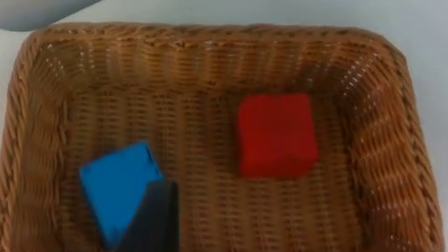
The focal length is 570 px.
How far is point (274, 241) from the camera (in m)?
0.42
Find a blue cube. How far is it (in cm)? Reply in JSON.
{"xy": [115, 179], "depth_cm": 38.1}
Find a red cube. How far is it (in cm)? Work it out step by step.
Location: (274, 123)
Edge pixels: (275, 95), (278, 176)
Apparent span = sqrt((278 - 275)^2 + (176 - 95)^2) = 81 px
True span ≈ 6.2 cm
Depth = focal length * true span / apparent span = 570 * 6.2 / 81 = 43.6 cm
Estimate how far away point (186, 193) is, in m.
0.43
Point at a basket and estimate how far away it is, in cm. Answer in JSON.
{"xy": [96, 88], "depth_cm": 46.7}
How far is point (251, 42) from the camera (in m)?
0.44
